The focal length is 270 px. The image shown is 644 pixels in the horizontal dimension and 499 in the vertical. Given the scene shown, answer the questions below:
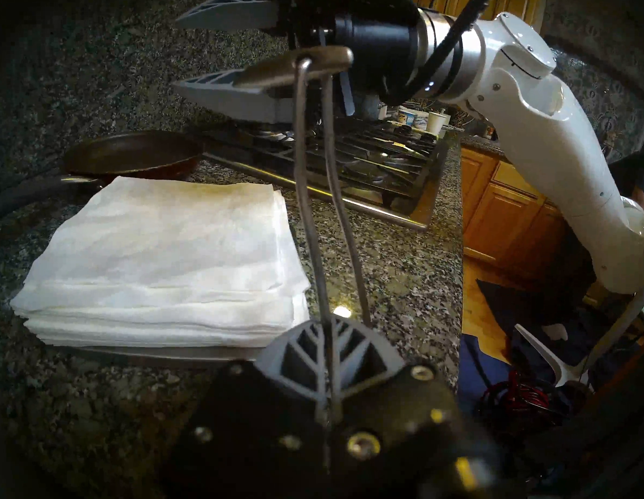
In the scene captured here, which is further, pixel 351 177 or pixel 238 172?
pixel 351 177

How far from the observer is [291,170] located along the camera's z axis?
441 mm

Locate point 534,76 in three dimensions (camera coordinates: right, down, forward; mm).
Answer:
(191, -157, 189)

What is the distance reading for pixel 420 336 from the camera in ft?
0.67

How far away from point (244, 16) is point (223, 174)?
10.73 inches

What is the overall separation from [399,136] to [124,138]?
0.80m

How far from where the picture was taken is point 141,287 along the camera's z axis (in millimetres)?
135

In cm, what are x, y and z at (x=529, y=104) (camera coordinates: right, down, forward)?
(19.1, -13.3, 20.3)

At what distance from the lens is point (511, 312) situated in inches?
59.73

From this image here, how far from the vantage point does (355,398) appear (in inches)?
2.71

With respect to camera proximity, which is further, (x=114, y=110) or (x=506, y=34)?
(x=114, y=110)

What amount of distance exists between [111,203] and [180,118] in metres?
0.46

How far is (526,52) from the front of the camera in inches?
6.84

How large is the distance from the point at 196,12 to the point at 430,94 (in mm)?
191

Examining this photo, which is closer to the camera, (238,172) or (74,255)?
(74,255)

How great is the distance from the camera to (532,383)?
0.99 m

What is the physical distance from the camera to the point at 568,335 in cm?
131.3

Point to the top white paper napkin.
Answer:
[179,236]
